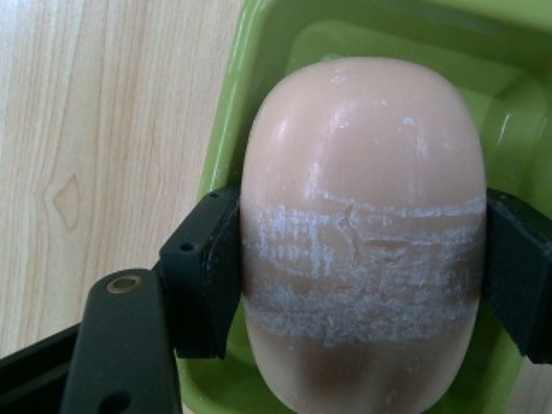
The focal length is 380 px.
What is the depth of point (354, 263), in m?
0.069
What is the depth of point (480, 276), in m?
0.079
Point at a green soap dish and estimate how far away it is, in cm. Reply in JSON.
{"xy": [530, 56], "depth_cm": 9.3}
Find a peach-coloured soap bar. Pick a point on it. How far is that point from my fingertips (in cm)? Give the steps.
Where the fingertips would meet: at (352, 213), depth ≈ 11.2 cm
Peach-coloured soap bar: at (363, 204), depth ≈ 6.6 cm
Ahead = object depth - fingertip depth = 6.6 - 11.2 = -4.6 cm
Right of the fingertips ≈ -0.2 cm
Down from the fingertips ≈ -0.2 cm
Total distance = √(ahead² + right² + down²) = √((-4.6)² + (-0.2)² + (-0.2)²) = 4.6 cm
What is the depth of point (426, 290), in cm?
7.1
